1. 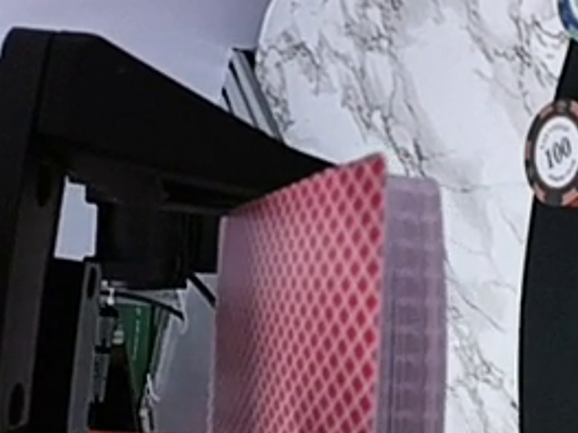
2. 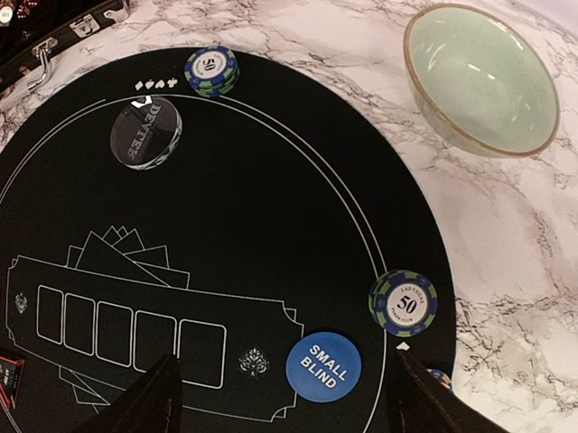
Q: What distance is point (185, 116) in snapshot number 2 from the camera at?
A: ~22.5 cm
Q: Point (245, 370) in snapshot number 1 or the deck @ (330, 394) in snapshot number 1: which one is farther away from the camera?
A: point (245, 370) in snapshot number 1
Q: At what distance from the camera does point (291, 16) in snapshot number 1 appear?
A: ~57.6 cm
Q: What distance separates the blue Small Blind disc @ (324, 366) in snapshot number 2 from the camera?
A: ~18.1 cm
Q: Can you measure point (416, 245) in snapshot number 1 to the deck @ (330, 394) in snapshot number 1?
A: ~2.3 cm
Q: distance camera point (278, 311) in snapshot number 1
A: ~12.5 cm
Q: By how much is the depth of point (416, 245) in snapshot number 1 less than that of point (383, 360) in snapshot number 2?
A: 8.2 cm
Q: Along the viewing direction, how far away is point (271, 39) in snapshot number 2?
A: ~23.7 cm
